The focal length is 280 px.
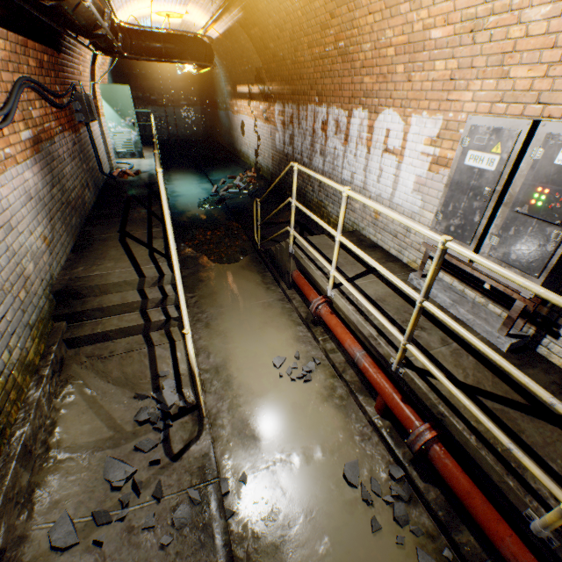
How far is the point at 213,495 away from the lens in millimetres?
2406

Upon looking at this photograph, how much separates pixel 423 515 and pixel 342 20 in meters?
5.89

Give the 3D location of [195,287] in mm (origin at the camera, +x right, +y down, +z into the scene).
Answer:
(-1578, 121, 5180)

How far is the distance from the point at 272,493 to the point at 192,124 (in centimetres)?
1766

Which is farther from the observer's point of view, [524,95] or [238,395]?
[238,395]

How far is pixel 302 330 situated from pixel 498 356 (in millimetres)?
2816

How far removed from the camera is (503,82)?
254cm

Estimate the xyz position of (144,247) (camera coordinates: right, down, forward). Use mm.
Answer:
(-2096, -519, 4312)

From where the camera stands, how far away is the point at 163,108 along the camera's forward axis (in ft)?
48.8

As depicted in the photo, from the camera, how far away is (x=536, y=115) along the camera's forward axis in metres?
2.40

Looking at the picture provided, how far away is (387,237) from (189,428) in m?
3.77

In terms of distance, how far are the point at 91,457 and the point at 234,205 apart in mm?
7278

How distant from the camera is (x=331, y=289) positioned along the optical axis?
3.53m

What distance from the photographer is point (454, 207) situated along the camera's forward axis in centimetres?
296

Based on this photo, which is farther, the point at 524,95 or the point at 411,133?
the point at 411,133

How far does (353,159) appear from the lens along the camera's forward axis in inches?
192

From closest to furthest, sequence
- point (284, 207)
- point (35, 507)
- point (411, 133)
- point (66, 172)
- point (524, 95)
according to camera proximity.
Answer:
1. point (35, 507)
2. point (524, 95)
3. point (411, 133)
4. point (66, 172)
5. point (284, 207)

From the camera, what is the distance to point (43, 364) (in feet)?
9.06

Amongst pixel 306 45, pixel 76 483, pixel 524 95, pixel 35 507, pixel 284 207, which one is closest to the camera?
pixel 35 507

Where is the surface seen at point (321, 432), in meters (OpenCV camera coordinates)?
(0.44, 1.63, 3.02)

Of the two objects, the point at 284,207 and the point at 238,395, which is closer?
the point at 238,395

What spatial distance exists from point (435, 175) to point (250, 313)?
10.6 ft

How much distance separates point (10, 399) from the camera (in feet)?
7.47
